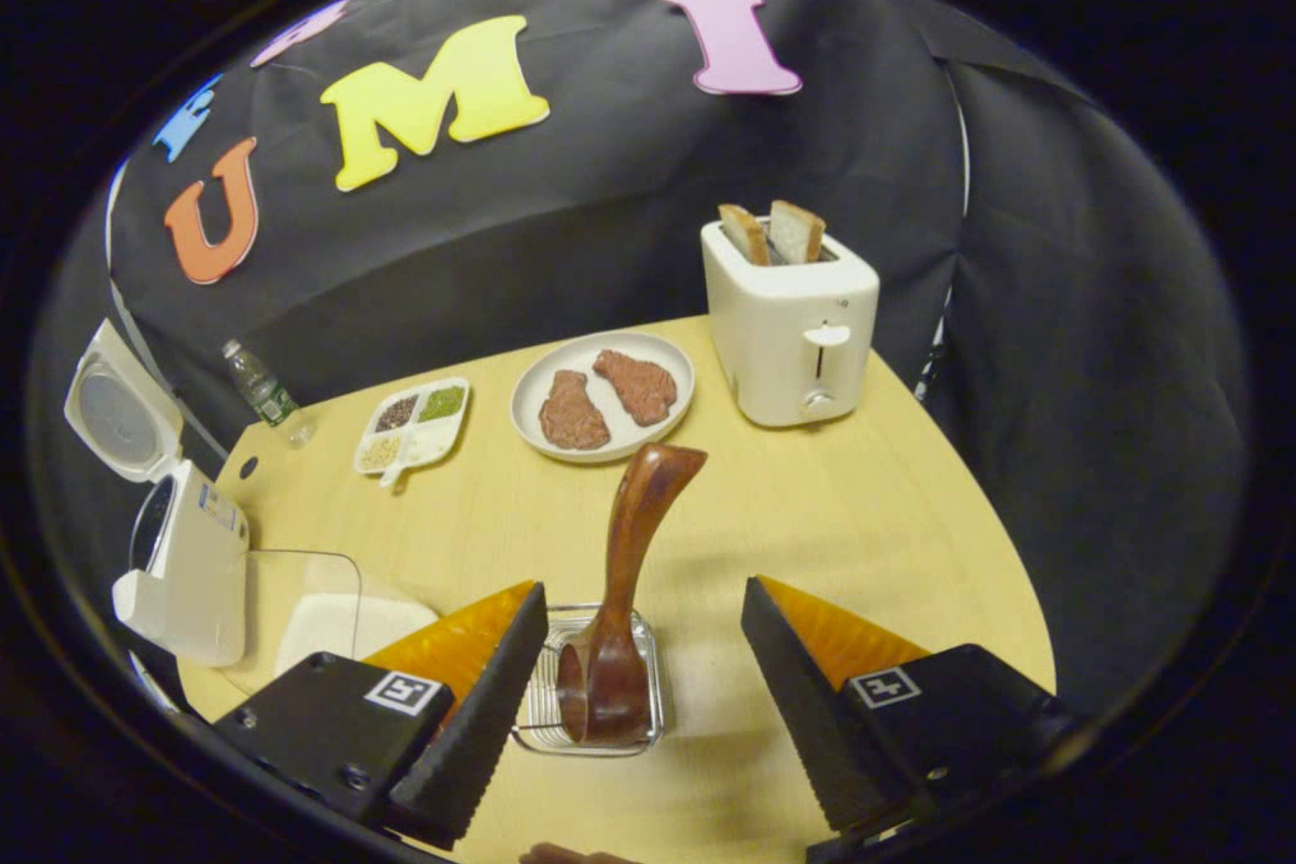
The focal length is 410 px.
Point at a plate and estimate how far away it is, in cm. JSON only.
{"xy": [642, 345], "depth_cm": 49.1}
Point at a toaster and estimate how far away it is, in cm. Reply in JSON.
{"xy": [790, 310], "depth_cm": 27.5}
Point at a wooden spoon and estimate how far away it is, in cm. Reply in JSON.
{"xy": [603, 698], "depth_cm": 14.2}
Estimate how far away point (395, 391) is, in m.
0.56
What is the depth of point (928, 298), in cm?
68.5
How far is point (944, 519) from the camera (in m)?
0.27
